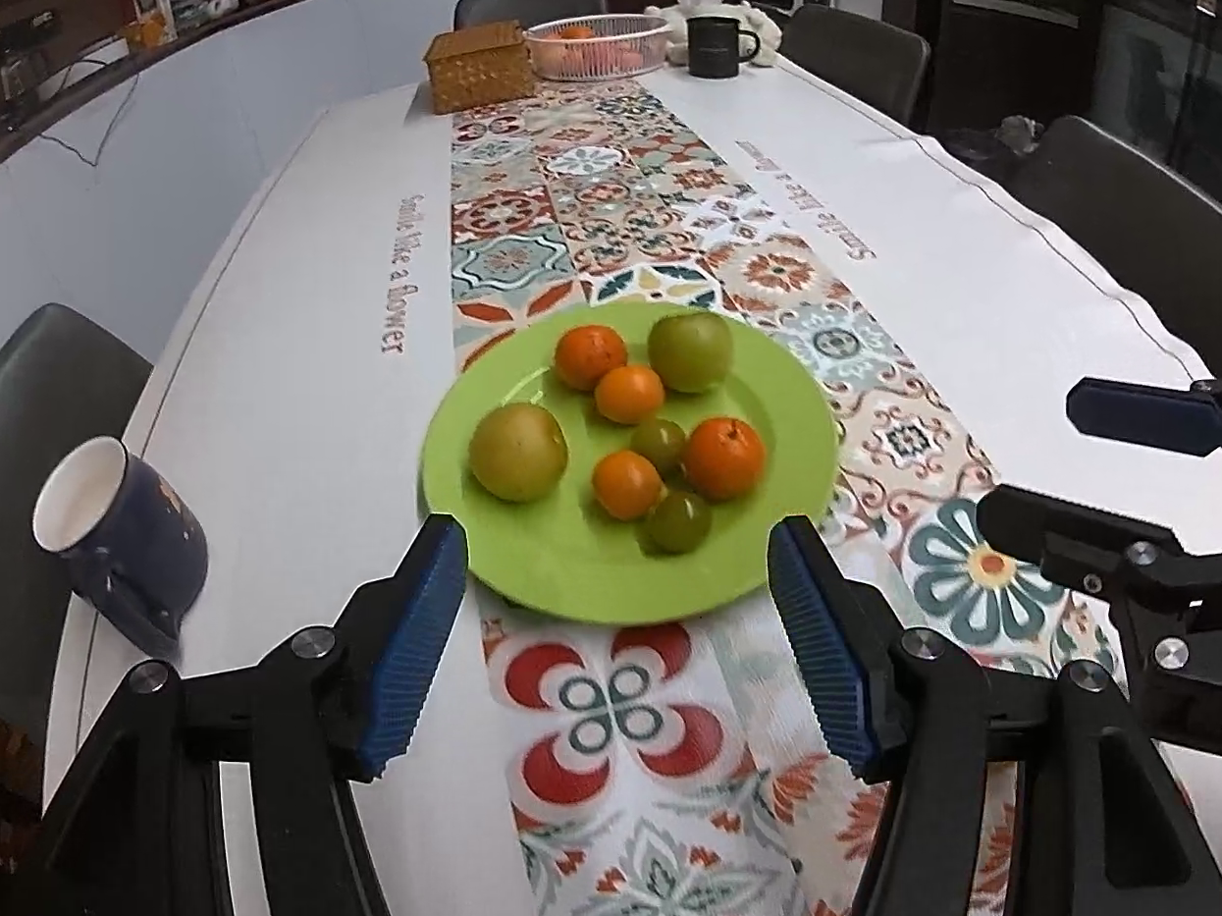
A shout from the camera bounces off each object. Which of the black mug at (714,35) or the big orange at (724,452) sends its echo back quicker? -> the big orange
From the camera's view, which of left or right makes the statement 'the blue mug at (120,527) lies to the ___ of the black mug at (714,35)' untrue? -> right
With +z pointing forward from the camera, does the black mug at (714,35) have the lesser z coordinate compared with the blue mug at (120,527)? -> no
If a laser dot intended for the big orange at (724,452) fell on the blue mug at (120,527), would the dot be off to the left or right of where it should be? -> left
